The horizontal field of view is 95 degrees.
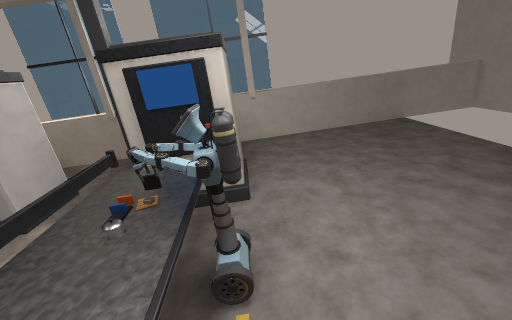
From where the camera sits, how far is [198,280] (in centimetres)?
219.1

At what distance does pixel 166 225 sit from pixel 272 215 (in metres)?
1.63

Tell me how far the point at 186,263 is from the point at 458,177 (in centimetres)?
366.3

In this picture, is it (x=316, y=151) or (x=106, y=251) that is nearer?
(x=106, y=251)

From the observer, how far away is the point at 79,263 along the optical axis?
4.467ft

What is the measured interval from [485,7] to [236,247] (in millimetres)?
8156

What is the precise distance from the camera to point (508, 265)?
1914mm

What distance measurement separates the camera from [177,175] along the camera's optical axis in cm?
241.6

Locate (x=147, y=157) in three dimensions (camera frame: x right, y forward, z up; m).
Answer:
(-0.730, 1.595, 0.017)

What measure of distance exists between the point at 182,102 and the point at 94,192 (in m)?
1.34

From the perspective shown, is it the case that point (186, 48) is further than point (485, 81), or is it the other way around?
point (485, 81)

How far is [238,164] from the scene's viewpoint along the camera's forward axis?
1.64 m

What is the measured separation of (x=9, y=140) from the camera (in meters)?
3.35

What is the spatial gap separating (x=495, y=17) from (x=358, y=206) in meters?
6.42

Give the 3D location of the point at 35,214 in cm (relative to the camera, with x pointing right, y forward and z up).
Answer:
(-165.7, 178.0, -41.0)

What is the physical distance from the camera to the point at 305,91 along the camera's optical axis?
235.00 inches

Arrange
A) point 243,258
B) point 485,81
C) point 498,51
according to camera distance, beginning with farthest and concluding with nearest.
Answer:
point 485,81 → point 498,51 → point 243,258

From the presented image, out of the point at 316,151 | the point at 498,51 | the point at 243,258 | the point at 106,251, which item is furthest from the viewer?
the point at 498,51

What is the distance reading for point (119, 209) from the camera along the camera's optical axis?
177.9 cm

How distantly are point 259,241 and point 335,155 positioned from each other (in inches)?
104.41

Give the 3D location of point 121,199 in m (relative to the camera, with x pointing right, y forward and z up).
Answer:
(-1.071, 1.887, -0.315)

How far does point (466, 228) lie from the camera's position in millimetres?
2348

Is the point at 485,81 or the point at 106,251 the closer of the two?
the point at 106,251
